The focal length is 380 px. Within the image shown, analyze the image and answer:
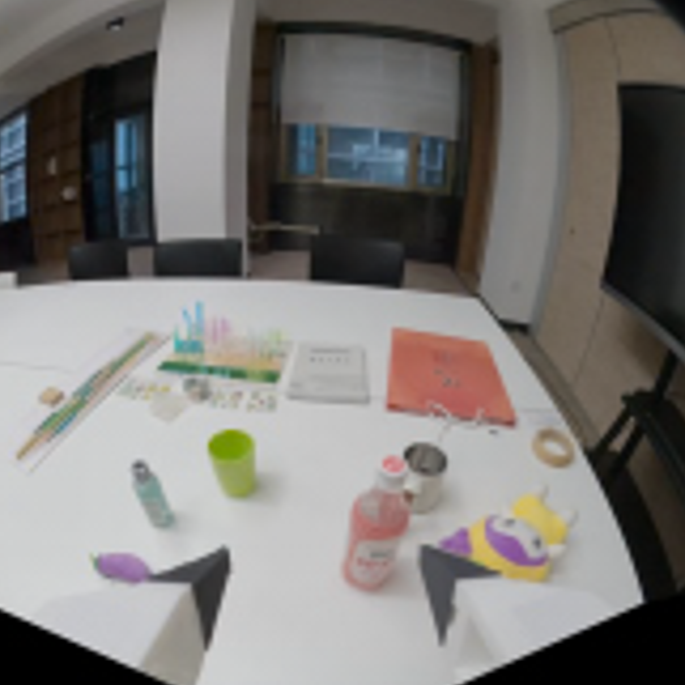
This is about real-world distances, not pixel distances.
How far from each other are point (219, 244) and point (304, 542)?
5.135 feet

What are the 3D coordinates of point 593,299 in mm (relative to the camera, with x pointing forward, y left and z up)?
(2034, -1663, 321)

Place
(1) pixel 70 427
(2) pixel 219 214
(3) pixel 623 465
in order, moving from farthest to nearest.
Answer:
(2) pixel 219 214, (3) pixel 623 465, (1) pixel 70 427

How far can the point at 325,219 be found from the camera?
4779 millimetres

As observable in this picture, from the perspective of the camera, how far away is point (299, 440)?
0.668 metres

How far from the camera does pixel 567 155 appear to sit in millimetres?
2194

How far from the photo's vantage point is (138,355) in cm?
87.8

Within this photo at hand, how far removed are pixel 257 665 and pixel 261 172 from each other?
459.9cm

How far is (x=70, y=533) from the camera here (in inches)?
15.98

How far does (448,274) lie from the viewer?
4422 mm

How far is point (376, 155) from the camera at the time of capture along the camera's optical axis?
14.455ft

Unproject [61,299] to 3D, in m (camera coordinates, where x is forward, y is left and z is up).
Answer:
(1.239, 1.176, 0.213)

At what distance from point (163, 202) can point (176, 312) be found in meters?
2.062

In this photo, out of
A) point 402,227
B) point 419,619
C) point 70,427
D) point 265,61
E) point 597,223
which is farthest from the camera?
point 402,227

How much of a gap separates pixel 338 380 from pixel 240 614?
0.542 meters

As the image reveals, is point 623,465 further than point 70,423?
Yes

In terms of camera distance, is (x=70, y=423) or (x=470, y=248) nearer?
(x=70, y=423)

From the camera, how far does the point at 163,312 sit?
3.717 ft

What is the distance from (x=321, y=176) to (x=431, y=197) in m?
1.474

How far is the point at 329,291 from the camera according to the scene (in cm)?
138.1

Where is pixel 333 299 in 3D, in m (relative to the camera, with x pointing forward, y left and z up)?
(1.302, 0.029, 0.150)

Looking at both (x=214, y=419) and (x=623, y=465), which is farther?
(x=623, y=465)

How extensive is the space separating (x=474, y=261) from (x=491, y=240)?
1033 mm
